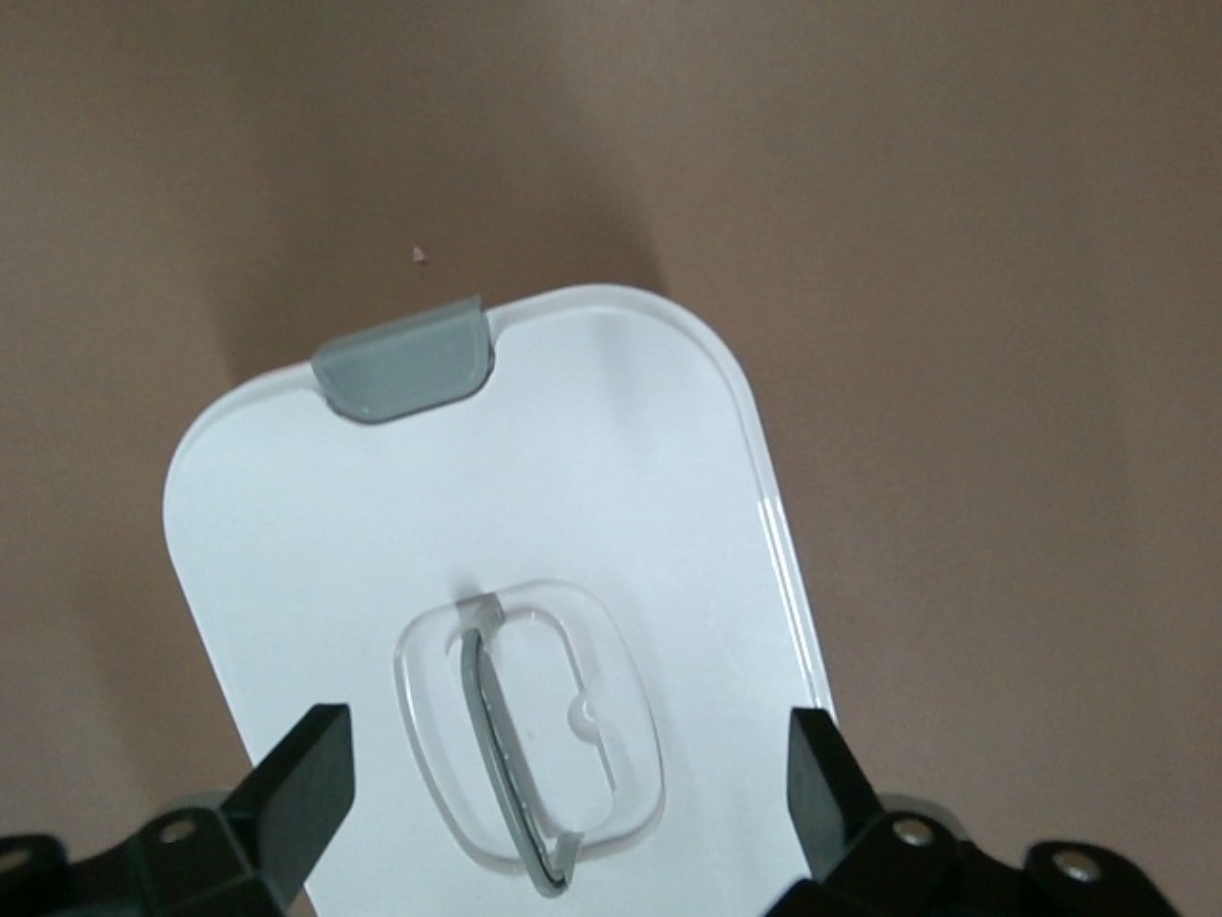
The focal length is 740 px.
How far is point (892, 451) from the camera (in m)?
0.424
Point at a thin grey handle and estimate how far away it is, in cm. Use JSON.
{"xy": [548, 870], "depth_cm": 27.9}
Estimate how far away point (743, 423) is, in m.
0.274
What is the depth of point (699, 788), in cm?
30.3
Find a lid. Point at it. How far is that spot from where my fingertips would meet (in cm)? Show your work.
Where the fingertips would meet: at (570, 746), depth ≈ 16.4 cm
Lid: at (537, 572), depth ≈ 28.5 cm
Forward = object depth - fingertip depth = 28.5 - 16.4 = 12.1 cm
Right of the fingertips ≈ -2.0 cm
Down from the fingertips ≈ -2.2 cm
Distance = √(forward² + right² + down²) = √(12.1² + (-2.0)² + (-2.2)²) = 12.5 cm
